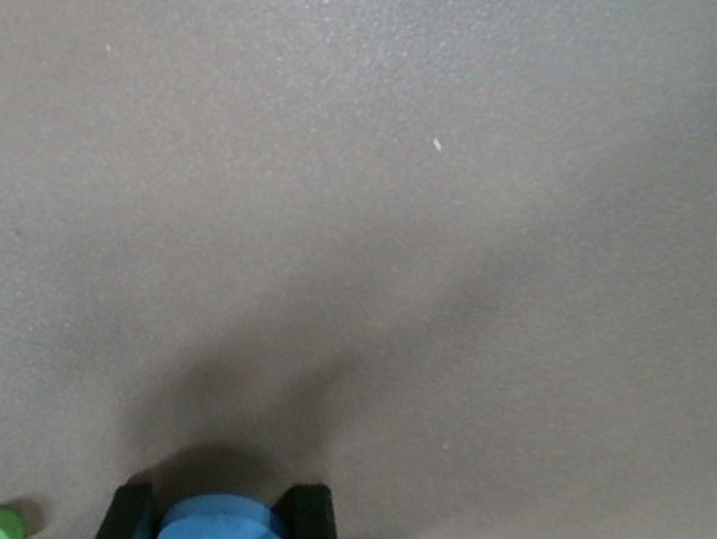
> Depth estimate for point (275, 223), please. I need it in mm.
Approx. 146 millimetres.
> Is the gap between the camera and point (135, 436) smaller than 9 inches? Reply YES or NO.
YES.
